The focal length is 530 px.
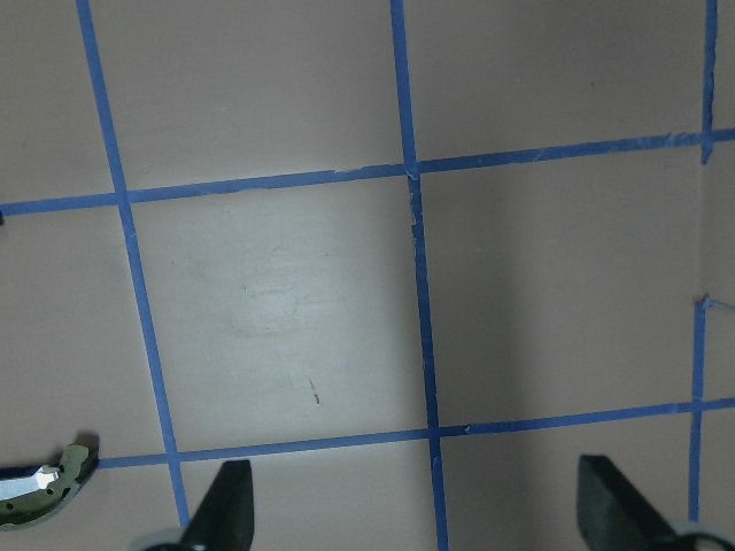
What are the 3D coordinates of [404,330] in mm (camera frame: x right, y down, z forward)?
(30, 46, 469)

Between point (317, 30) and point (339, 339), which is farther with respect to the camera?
point (339, 339)

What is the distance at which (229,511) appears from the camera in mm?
123

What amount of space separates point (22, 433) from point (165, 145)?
0.30m

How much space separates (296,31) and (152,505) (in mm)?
444

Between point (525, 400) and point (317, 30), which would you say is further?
point (525, 400)

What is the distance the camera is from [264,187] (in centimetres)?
44.2

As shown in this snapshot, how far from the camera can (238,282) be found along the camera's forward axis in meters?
0.46

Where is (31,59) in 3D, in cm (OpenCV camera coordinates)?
(-26.7, -17.3, 41.8)

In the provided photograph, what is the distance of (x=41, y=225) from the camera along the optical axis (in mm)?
446

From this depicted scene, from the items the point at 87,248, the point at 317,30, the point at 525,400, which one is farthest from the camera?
the point at 525,400

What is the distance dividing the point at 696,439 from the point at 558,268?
0.708ft

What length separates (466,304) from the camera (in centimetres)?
46.5

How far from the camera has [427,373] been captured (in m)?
0.48

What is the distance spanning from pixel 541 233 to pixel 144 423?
1.285 ft

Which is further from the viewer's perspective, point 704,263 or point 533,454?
point 533,454

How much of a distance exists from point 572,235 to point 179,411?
0.38 meters

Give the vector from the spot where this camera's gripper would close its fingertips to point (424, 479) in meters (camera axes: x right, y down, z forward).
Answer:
(0.038, 0.132, 0.341)

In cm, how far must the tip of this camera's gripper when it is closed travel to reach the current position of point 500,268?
32.1

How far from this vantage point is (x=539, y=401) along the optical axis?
19.09 inches

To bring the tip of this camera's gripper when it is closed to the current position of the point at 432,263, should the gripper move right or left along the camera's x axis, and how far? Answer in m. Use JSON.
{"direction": "right", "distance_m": 0.041}

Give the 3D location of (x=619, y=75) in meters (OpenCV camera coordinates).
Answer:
(0.199, -0.162, 0.425)

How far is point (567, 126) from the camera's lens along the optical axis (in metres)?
0.43

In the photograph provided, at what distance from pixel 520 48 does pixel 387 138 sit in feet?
0.41

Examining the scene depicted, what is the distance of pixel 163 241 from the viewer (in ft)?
1.48

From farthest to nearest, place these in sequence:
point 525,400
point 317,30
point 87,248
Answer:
1. point 525,400
2. point 87,248
3. point 317,30

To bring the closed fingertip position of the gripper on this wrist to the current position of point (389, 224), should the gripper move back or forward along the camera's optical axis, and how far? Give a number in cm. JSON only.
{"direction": "forward", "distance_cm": 28.9}
